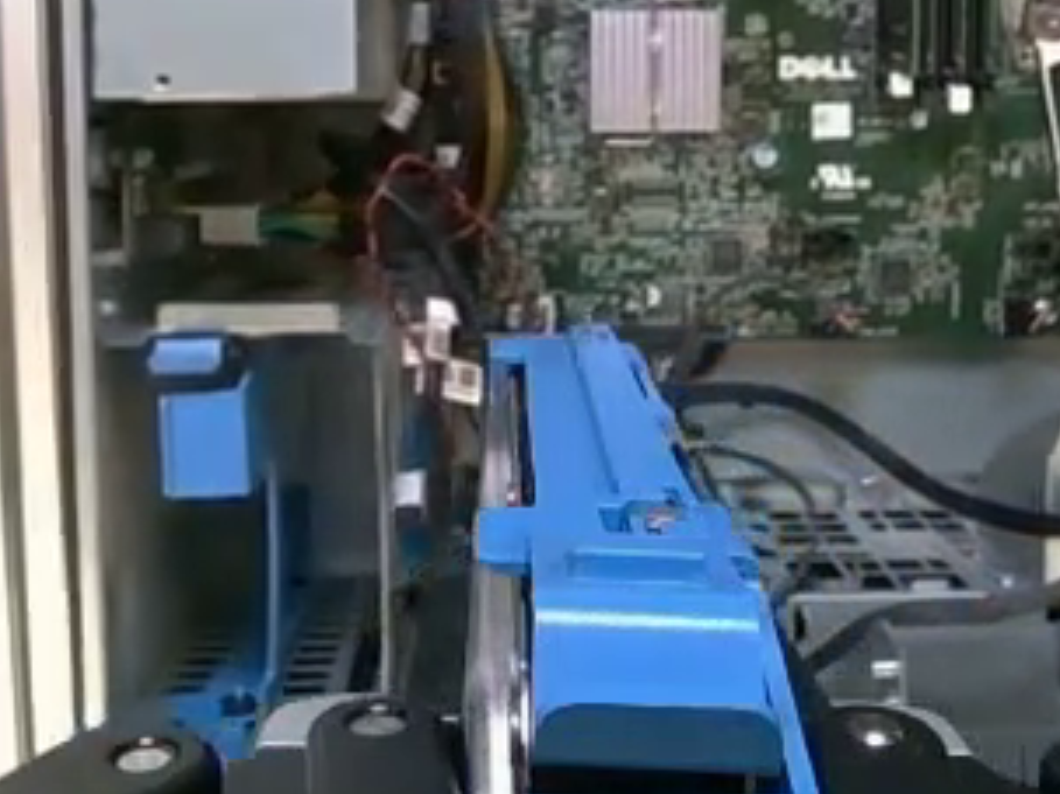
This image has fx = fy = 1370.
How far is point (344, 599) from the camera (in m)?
0.417
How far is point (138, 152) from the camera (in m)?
0.352
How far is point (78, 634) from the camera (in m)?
0.333
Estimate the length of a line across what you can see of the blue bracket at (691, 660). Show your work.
Actual size ≈ 1.8 cm
Edge pixels: (533, 679), (780, 650)
Size in pixels = √((780 − 533)² + (679 − 650)²) = 249 px
